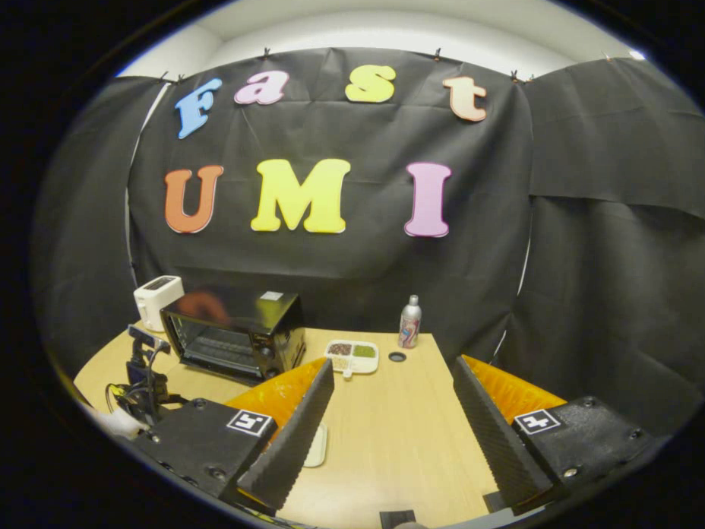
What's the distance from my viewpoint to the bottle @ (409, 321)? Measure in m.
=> Approximately 0.681 m.
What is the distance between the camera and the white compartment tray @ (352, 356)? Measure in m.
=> Approximately 0.640 m.
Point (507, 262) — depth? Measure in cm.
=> Approximately 75.5 cm.
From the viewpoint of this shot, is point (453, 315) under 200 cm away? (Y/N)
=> Y.
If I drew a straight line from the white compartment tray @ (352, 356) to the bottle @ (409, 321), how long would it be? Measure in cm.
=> Approximately 19.9 cm.
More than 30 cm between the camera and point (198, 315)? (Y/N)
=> Y.
